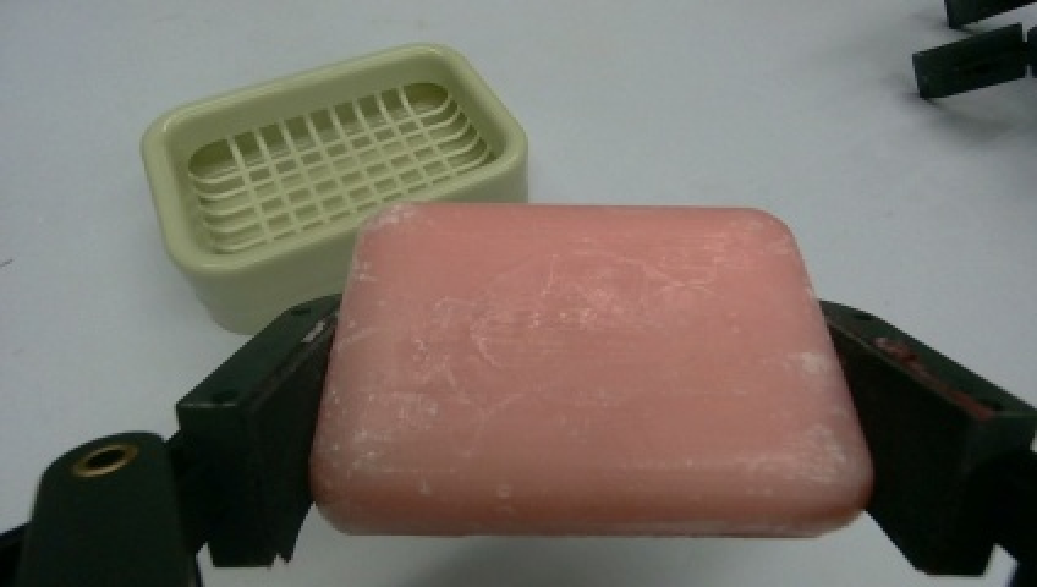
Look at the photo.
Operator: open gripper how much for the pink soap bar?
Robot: approximately 48mm
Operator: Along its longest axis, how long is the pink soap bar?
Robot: approximately 70mm
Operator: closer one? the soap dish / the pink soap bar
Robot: the pink soap bar
